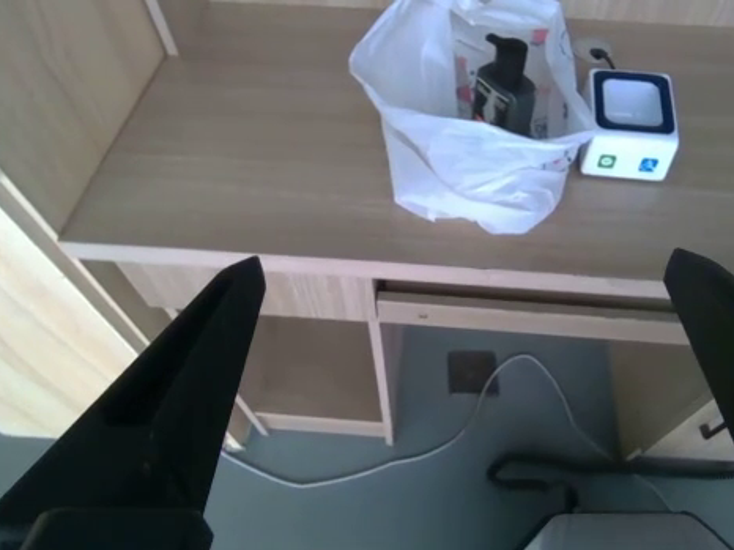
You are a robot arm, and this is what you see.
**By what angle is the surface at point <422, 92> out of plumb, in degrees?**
66°.

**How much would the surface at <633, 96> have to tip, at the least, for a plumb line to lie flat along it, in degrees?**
82°.

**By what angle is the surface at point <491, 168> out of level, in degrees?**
62°.

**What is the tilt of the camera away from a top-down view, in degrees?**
36°.

